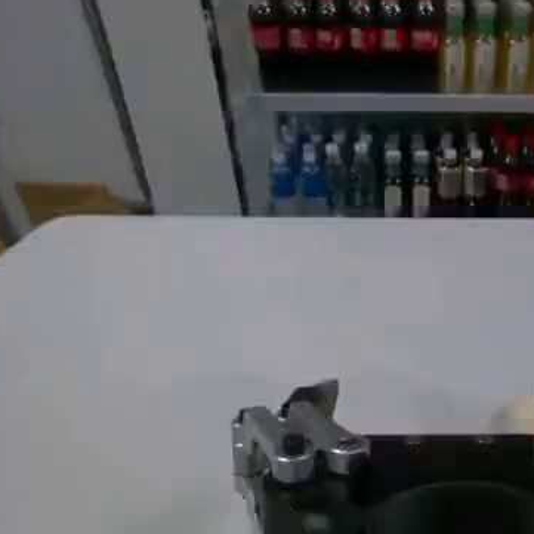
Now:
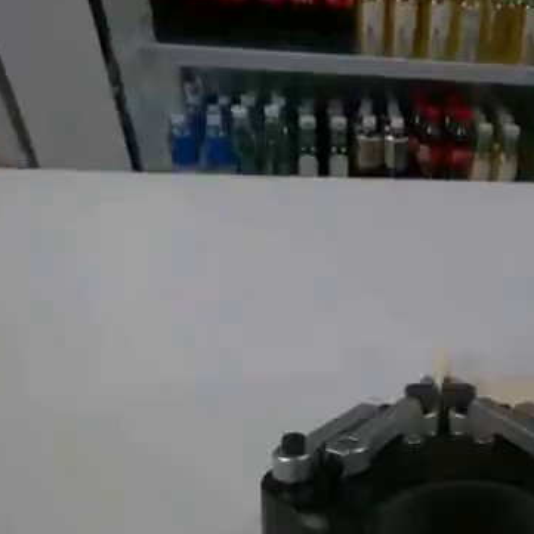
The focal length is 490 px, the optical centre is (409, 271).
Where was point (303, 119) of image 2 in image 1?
[389, 153]
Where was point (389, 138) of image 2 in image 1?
[469, 168]
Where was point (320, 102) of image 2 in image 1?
[404, 138]
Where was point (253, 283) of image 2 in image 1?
[392, 310]
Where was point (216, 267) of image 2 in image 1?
[360, 296]
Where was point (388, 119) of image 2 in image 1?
[467, 151]
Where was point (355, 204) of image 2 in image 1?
[466, 241]
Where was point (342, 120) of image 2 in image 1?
[424, 153]
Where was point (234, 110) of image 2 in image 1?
[327, 147]
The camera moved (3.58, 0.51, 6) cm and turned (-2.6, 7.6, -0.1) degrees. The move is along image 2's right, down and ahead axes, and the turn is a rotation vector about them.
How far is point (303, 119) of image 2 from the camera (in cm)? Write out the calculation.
Same point in image 1: (389, 153)
Lens distortion: small
Without the rotation = (389, 153) rotated by (2.6, -7.6, 0.1) degrees = (323, 127)
Parallax in x = 323 - 303 = 20 px
Pixels from centre = 323 - 409 = -86 px
Depth = (focal length * move right - pixels from centre * move ahead) / parallax = (490 * 3.58 - (-86) * 6) / 20 = (1754.2 - (-516)) / 20 = 2270.2 / 20 = 113.5 cm
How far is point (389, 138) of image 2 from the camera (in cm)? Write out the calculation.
Same point in image 1: (469, 168)
Lens distortion: small
Without the rotation = (469, 168) rotated by (2.6, -7.6, 0.1) degrees = (404, 145)
Parallax in x = 404 - 389 = 15 px
Pixels from centre = 404 - 409 = -5 px
Depth = (focal length * move right - pixels from centre * move ahead) / parallax = (490 * 3.58 - (-5) * 6) / 15 = (1754.2 - (-30)) / 15 = 1784.2 / 15 = 118.9 cm
